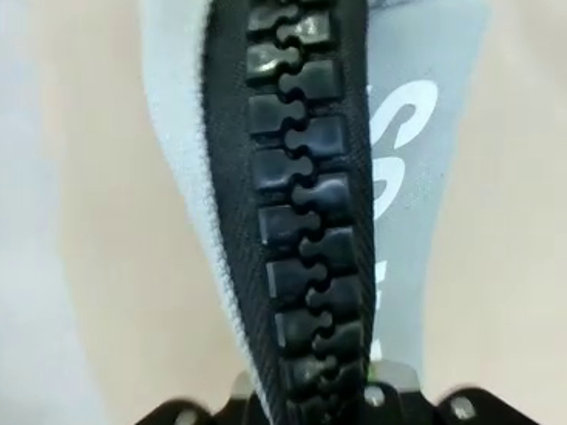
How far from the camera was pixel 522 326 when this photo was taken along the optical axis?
36.5cm

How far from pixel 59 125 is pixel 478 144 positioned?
287mm

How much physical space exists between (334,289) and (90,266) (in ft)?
1.17

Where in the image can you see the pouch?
(421,173)

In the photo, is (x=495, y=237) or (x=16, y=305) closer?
(x=495, y=237)

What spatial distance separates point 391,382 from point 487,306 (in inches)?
11.09

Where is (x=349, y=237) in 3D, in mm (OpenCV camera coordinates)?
(10, 4, 82)

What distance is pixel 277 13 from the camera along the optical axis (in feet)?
0.25

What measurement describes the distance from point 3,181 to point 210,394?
3.644ft

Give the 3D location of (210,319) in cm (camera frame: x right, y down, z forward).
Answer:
(-5.2, 7.8, 40.0)

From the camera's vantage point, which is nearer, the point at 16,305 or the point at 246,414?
the point at 246,414

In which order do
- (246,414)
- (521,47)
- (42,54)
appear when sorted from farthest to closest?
1. (42,54)
2. (521,47)
3. (246,414)

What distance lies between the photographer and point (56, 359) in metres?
1.42

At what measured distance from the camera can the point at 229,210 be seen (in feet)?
0.27

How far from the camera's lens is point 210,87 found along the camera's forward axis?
8.0 cm

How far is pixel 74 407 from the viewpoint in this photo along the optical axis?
1.46 metres

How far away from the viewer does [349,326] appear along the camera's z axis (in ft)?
0.28

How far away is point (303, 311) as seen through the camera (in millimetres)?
85
